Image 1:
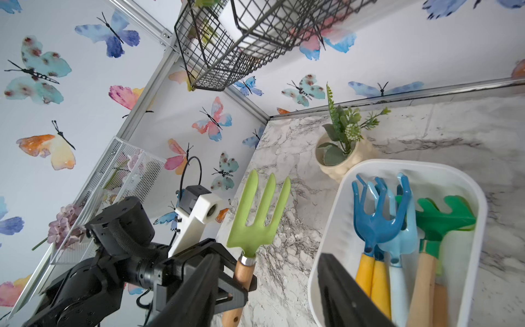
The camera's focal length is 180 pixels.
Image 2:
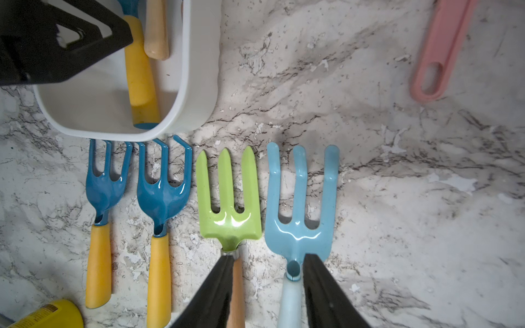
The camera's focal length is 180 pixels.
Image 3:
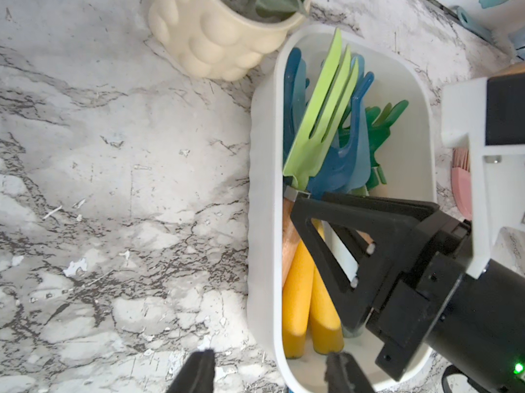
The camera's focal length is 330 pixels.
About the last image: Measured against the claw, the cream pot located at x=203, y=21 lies left.
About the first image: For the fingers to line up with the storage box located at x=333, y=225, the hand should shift 11.2 cm right.
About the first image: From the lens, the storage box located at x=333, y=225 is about 30.2 cm away.
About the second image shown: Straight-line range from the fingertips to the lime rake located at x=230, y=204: 10.2 cm.
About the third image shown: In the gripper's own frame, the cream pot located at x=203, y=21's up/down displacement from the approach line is 8.0 cm up.
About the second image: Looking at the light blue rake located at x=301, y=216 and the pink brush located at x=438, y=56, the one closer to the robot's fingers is the light blue rake.
